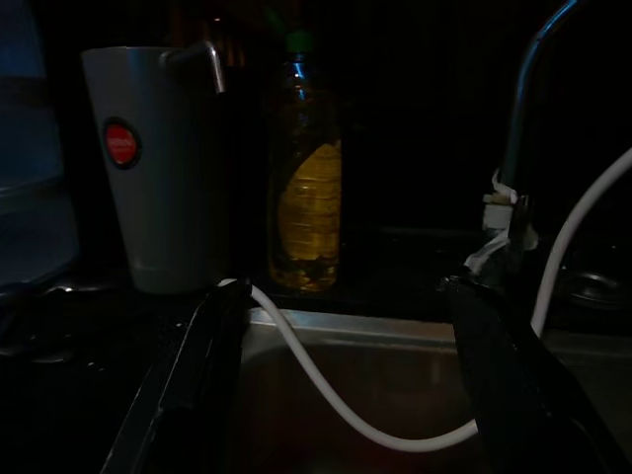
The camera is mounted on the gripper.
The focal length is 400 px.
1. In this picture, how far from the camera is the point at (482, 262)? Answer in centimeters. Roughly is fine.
37
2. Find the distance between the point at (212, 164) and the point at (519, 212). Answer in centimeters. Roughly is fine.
29
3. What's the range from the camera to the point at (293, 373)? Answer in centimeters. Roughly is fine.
38
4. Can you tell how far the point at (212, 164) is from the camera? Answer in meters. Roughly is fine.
0.39
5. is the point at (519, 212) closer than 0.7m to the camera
yes
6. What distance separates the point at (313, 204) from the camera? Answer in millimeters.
415
